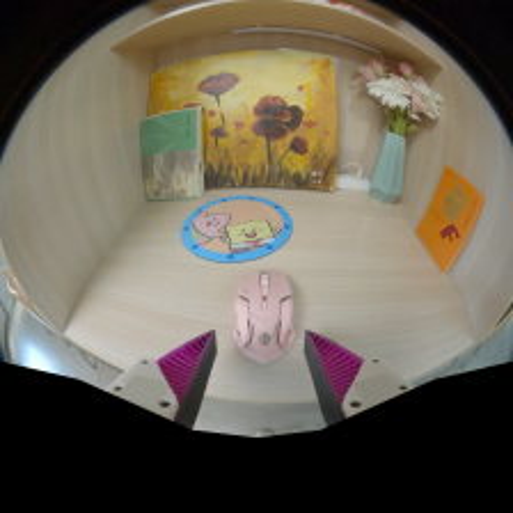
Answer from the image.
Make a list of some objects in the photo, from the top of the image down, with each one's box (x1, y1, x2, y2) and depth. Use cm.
1. yellow flower painting: [149, 50, 337, 190]; 38.7 cm
2. green book: [140, 108, 204, 202]; 41.8 cm
3. teal vase: [369, 133, 405, 204]; 41.0 cm
4. white power strip: [337, 163, 369, 190]; 49.8 cm
5. round cartoon mouse pad: [181, 195, 293, 263]; 36.9 cm
6. pink computer mouse: [234, 270, 295, 364]; 21.2 cm

